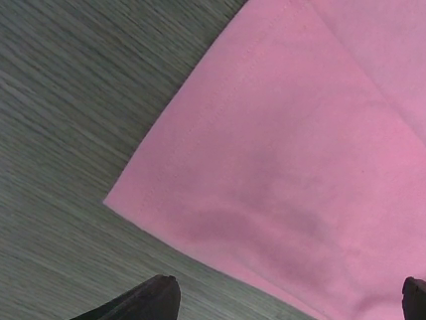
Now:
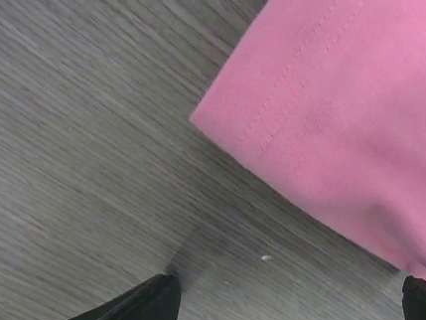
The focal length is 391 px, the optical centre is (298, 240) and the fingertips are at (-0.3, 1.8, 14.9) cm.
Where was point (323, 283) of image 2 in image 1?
[207, 306]
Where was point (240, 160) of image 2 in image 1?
[140, 226]
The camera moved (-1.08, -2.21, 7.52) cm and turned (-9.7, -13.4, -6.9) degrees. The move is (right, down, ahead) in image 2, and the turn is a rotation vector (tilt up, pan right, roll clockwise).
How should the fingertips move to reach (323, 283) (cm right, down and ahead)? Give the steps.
Match in image 1: (207, 306)
Lens distortion: small
Corrected for the turn = (207, 306) rotated by (9.7, 13.4, 6.9) degrees = (298, 233)
Disparity in y = 233 - 283 = -50 px
Pixels from centre = 233 - 240 = -7 px
Depth = (focal length × move down - pixels from centre × move ahead) / disparity = (391 × (-2.21) - (-7) × 7.52) / (-50) = (-864.11 - (-52.64)) / (-50) = -811.47 / (-50) = 16.2 cm
Right of the camera = (x - centre x) × depth / focal length = (323 - 298) × 16.2 / 391 = 1.0 cm
Down from the camera = (y - centre y) × depth / focal length = (283 - 240) × 16.2 / 391 = 1.8 cm
Offset = (right, down, depth) - fingertips = (1.0, 1.8, 16.2) - (-0.3, 1.8, 14.9) = (1.3, 0.0, 1.3) cm
Between the fingers? maybe
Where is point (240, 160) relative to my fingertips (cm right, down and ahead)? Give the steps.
Match in image 1: (140, 226)
Lens distortion: small, but the point shifts too little to triangulate reliably
Estimated depth ≈ 13.0 cm
Right of the camera = (x - centre x) × depth / focal length = (240 - 298) × 13.0 / 391 = -1.9 cm
Down from the camera = (y - centre y) × depth / focal length = (160 - 240) × 13.0 / 391 = -2.7 cm
Offset = (right, down, depth) - fingertips = (-1.9, -2.7, 13.0) - (-0.3, 1.8, 14.9) = (-1.6, -4.5, -1.9) cm
Between the fingers? no
